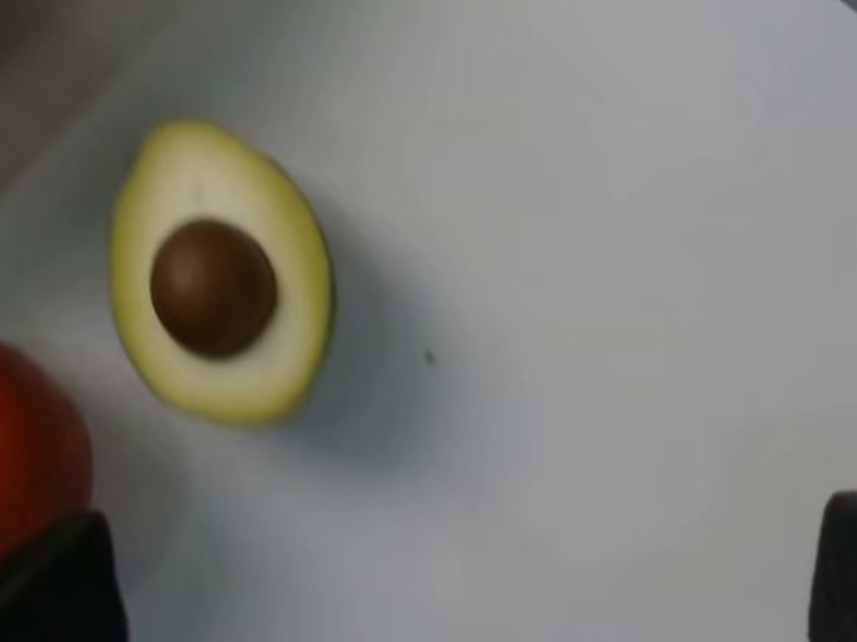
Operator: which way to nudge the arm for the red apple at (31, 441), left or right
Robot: Left
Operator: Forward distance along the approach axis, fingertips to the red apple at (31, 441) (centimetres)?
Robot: Approximately 8.8 cm
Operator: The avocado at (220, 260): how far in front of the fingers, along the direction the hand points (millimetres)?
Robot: Approximately 121 mm
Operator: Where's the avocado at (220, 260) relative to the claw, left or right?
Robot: Left
